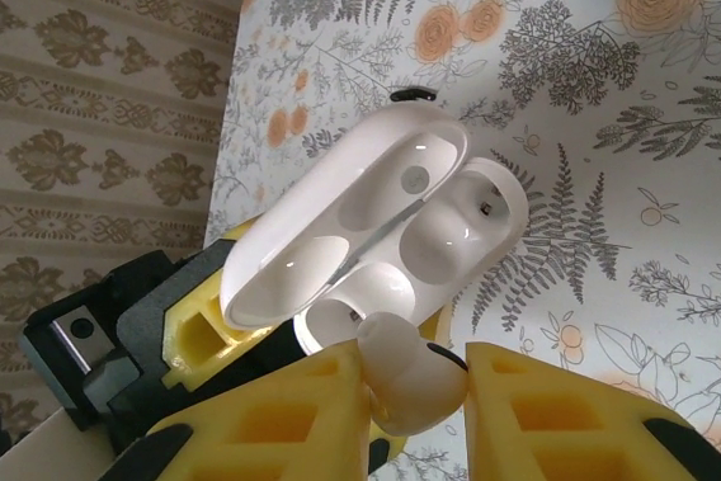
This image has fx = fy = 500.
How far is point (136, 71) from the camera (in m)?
0.608
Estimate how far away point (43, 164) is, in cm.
54.2
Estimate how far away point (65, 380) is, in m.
0.135
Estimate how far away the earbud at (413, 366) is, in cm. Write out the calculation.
Actual size ~ 1.9 cm
Edges: (404, 318), (426, 428)
Apparent size = sqrt((426 - 404)**2 + (428 - 318)**2) = 112 px
Depth = focal length * actual size / apparent size = 500 * 1.9 / 112 = 8.5 cm
